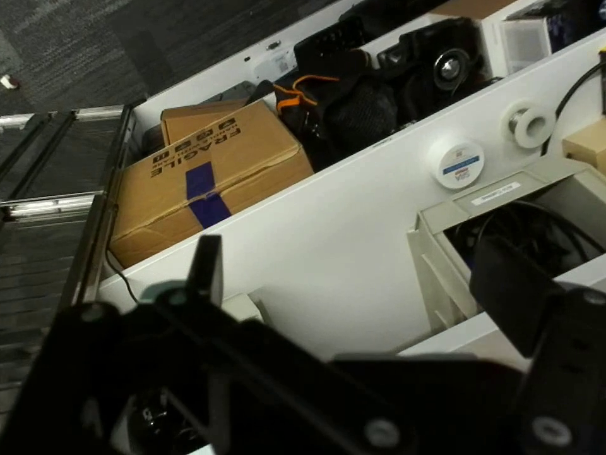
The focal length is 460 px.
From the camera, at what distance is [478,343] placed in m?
0.34

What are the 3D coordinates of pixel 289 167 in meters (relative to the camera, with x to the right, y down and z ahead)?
(-0.022, -0.092, 0.708)

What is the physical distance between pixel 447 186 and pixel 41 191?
2.193 ft

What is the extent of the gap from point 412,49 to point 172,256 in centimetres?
57.5

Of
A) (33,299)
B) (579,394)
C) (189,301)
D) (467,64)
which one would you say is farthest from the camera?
(467,64)

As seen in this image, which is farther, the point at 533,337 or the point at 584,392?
the point at 533,337

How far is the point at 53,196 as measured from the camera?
0.75m

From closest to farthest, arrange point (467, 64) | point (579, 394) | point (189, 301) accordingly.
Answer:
point (579, 394) < point (189, 301) < point (467, 64)

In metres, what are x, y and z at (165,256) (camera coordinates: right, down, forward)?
(-0.190, 0.041, 0.628)

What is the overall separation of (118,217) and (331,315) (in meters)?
0.38

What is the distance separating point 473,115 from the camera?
640mm

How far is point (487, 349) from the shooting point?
1.148ft

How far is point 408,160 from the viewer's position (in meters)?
0.65

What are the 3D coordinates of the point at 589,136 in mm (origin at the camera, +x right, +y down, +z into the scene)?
(384, -122, 658)

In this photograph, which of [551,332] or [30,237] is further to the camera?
[30,237]

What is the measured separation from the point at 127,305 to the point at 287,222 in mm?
254

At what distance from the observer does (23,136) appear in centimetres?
109.1

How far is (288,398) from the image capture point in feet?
0.25

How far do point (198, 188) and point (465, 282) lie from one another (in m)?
0.42

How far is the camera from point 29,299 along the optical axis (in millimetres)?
520

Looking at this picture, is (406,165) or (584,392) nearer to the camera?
(584,392)

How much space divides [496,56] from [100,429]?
0.93 metres

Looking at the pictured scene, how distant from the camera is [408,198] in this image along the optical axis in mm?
675
